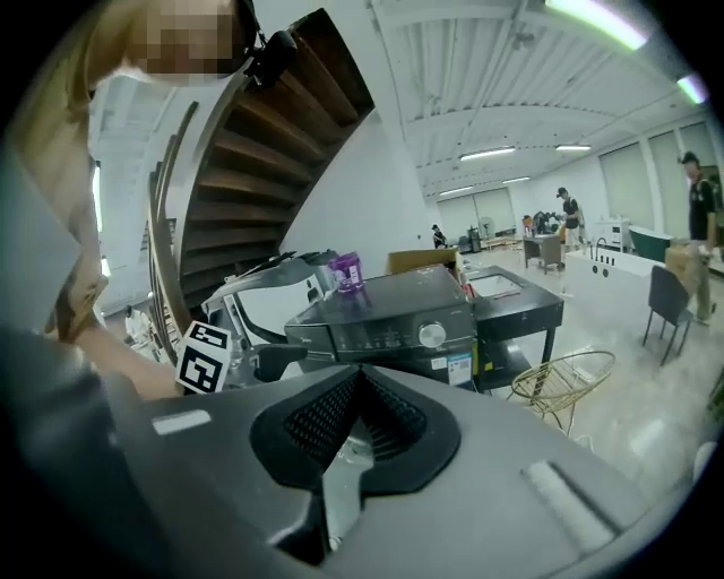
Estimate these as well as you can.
Q1. Camera-to-spot at pixel (322, 268) range in meters? No need to be exact.
A1. 1.5 m

Q2. Not the pixel distance, the real one: how far is the spot at pixel (207, 259) from the spot at pixel (253, 183) in meters? No need to be exact.
A2. 0.9 m

Q3. Tell me the distance from the camera to the spot at pixel (428, 256). Use meters. No need to be exact.
A3. 1.3 m

Q4. which one closer to camera, the spot at pixel (207, 259) or the spot at pixel (343, 299)?
A4. the spot at pixel (343, 299)

Q5. How far away does the spot at pixel (505, 178) sit from the point where this was shot in meters? No need to be exact.
A5. 3.8 m

Q6. does the spot at pixel (299, 385) sit further than 0.04 m away from the lens
A6. yes

Q7. In three-dimensional space, how far apart are the spot at pixel (322, 268) and the spot at pixel (343, 299) in meters? No need to be exact.
A7. 0.8 m

